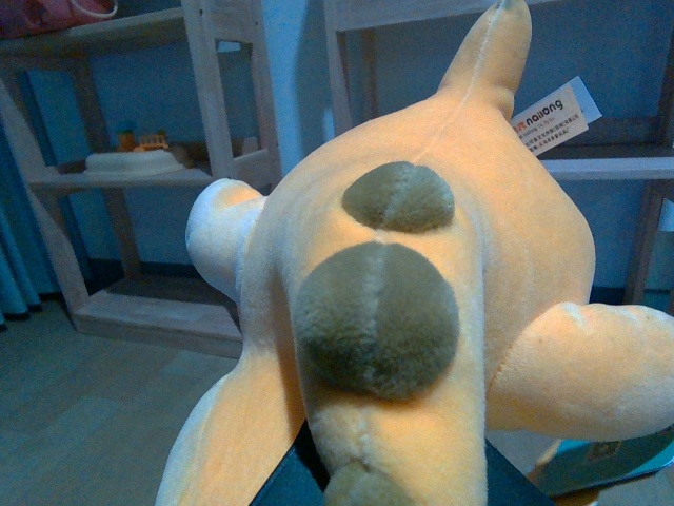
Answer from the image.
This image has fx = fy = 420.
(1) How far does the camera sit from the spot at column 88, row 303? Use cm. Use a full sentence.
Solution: The spot at column 88, row 303 is at a depth of 131.9 centimetres.
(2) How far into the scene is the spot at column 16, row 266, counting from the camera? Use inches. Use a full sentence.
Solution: Looking through the camera, the spot at column 16, row 266 is about 52.5 inches away.
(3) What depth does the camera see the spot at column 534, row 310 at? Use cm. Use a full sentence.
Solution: Measured from the camera, the spot at column 534, row 310 is 11.9 centimetres away.
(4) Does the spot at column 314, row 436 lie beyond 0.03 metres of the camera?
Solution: Yes
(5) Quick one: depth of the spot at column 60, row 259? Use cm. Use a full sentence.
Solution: The estimated depth of the spot at column 60, row 259 from the camera is 124.2 centimetres.
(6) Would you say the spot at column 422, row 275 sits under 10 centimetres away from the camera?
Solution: Yes
